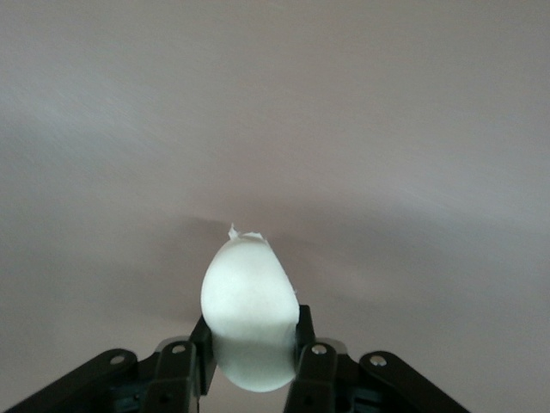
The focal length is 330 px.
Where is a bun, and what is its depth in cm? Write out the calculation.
Location: (249, 313)
Edge pixels: (205, 322), (296, 295)
Span in pixels = sqrt((296 - 205)^2 + (322 - 295)^2) = 95 px
True span ≈ 3.9 cm
Distance from the camera = focal length * true span / span in pixels = 330 * 3.9 / 95 = 13.5 cm
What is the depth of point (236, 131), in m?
0.184
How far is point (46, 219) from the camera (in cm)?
17.9
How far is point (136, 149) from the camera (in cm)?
18.0
